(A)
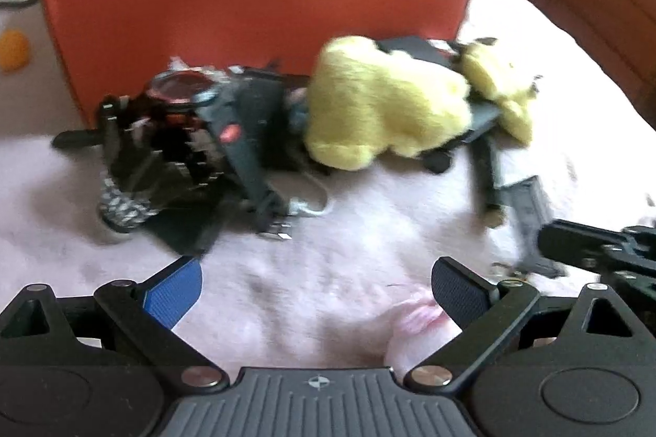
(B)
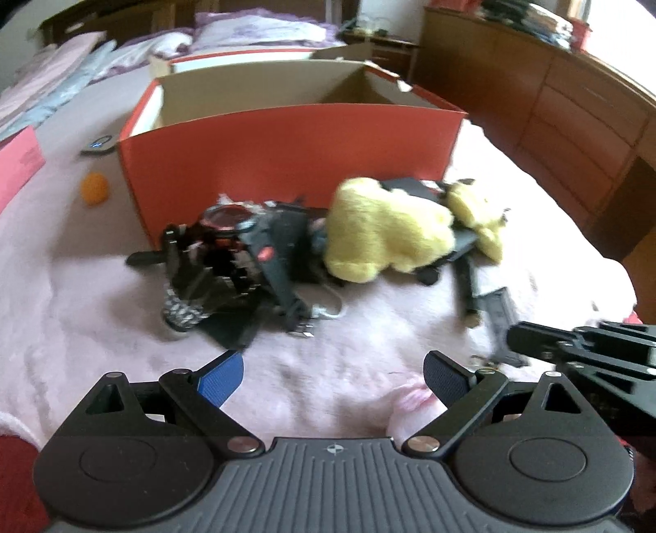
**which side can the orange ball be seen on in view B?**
left

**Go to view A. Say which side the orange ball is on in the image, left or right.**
left

